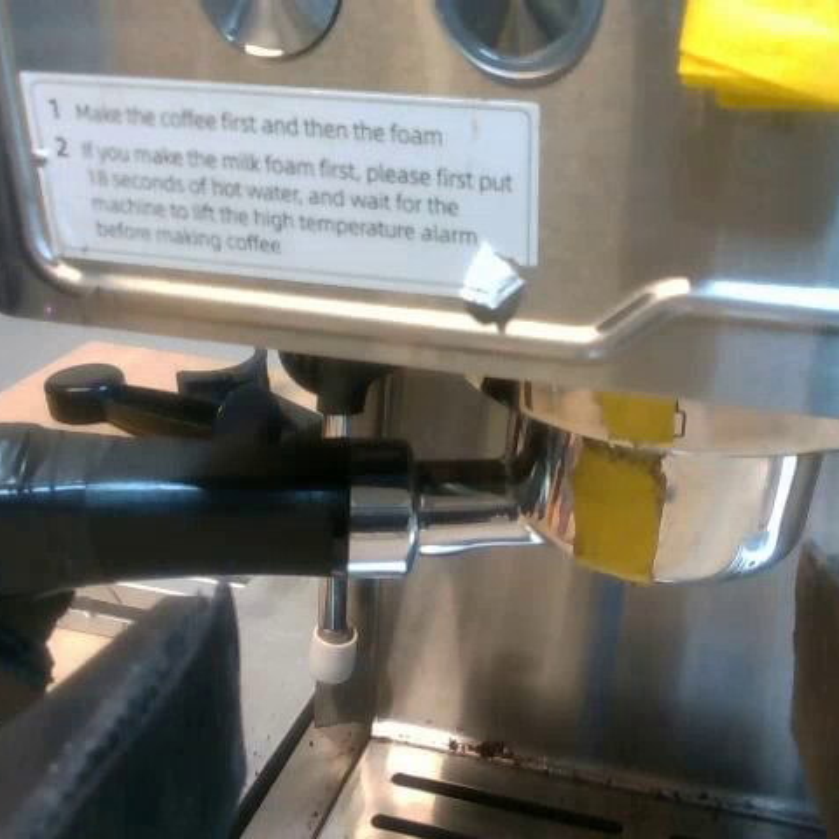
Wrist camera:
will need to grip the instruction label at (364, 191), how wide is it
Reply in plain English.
In reality, the instruction label at (364, 191) is 2.6 cm wide.

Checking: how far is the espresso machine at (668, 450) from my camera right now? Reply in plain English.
The espresso machine at (668, 450) lies at roughly 17.7 cm from the camera.

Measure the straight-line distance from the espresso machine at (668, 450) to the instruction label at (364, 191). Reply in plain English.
In the real scene, the espresso machine at (668, 450) and the instruction label at (364, 191) are separated by 6.7 cm, point to point.

